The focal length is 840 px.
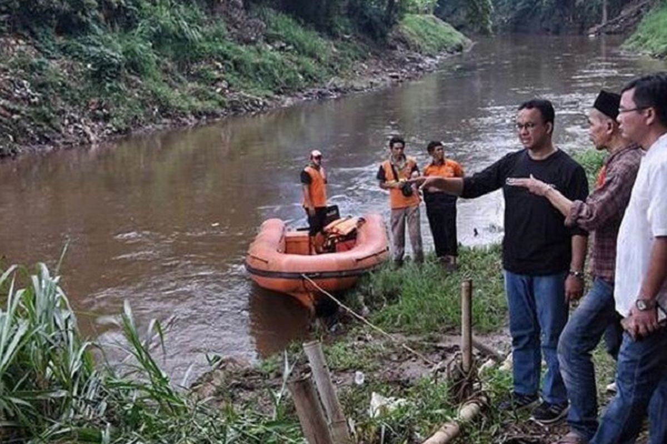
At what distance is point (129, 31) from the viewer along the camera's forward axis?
70.2 ft

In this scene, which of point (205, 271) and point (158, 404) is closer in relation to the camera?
point (158, 404)

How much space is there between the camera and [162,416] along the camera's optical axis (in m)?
3.51

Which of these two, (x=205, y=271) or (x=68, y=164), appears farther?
(x=68, y=164)

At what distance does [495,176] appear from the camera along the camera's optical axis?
13.2 ft

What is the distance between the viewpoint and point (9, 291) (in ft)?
13.3

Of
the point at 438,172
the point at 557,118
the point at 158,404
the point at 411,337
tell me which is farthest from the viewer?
the point at 557,118

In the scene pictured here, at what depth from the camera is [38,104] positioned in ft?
55.1

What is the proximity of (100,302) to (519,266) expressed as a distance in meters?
5.67

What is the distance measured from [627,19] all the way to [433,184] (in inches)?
1761

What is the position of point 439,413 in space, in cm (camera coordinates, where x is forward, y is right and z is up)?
(381, 48, -87)

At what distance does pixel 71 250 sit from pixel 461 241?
15.4 ft

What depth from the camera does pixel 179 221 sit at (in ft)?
37.9

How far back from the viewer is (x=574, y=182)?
11.9 ft

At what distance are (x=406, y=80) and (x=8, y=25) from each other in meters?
14.2

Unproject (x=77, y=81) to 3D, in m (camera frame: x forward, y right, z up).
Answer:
(18.14, -5.51, 3.02)

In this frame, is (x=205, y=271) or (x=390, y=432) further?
(x=205, y=271)

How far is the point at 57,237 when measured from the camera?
10.9 meters

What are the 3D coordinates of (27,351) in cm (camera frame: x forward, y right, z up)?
(349, -127, -54)

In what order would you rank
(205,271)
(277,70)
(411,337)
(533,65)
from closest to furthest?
1. (411,337)
2. (205,271)
3. (277,70)
4. (533,65)

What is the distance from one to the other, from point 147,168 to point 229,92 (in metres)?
7.30

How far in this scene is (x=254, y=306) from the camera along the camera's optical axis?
816cm

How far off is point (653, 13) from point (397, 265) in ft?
115
